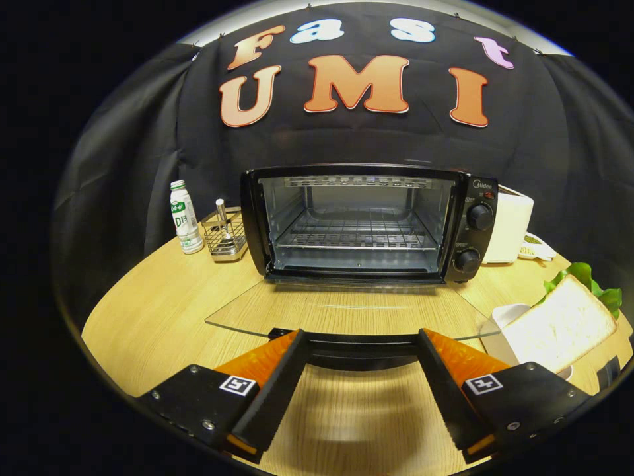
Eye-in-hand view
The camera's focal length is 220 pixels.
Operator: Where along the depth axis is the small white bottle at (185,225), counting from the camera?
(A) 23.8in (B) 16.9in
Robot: (B)
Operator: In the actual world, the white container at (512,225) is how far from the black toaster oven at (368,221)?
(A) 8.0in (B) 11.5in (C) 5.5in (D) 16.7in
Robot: (B)
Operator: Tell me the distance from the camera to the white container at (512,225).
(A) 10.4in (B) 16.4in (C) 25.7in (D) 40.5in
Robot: (A)
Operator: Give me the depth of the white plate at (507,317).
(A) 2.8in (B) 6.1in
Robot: (B)
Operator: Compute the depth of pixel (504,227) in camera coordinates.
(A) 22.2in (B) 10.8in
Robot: (B)
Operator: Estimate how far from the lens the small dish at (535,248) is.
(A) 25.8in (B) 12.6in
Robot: (B)
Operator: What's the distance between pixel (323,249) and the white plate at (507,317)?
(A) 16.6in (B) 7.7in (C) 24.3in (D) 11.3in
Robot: (D)
